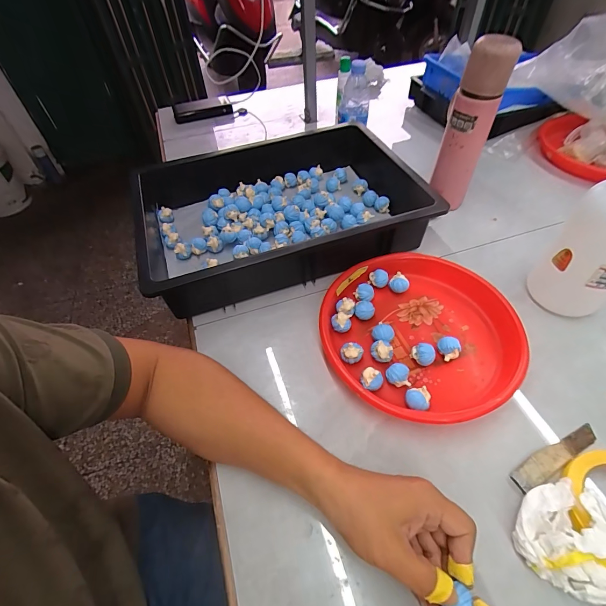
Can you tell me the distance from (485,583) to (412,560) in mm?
103

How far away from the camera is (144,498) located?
1.607 feet

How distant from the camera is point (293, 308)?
512mm

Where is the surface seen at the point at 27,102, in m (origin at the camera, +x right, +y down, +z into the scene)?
(-1.320, -0.960, 1.592)

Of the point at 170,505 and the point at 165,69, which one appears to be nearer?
the point at 170,505

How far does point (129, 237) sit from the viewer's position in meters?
1.710

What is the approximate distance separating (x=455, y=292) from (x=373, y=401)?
0.224 m

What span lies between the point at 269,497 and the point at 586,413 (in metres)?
0.374

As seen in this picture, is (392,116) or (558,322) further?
(392,116)

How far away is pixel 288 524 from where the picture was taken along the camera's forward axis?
346mm

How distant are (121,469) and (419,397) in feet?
3.404

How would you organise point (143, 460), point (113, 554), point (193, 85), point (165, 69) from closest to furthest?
point (113, 554) < point (143, 460) < point (165, 69) < point (193, 85)

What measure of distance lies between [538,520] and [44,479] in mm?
436

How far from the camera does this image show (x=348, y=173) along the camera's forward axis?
0.718 m

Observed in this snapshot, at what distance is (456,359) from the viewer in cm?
44.4

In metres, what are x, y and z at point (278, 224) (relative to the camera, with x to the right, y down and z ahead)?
(-0.043, -0.135, 0.581)

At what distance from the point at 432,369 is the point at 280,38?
265.5cm

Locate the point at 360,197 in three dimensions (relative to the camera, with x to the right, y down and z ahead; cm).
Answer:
(11.2, -20.5, 65.8)

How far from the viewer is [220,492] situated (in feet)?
1.203

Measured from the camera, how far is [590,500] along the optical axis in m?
0.312

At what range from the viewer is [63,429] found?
295 mm

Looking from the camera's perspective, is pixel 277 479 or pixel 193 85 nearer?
pixel 277 479

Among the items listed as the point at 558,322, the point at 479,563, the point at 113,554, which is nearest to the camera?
the point at 479,563
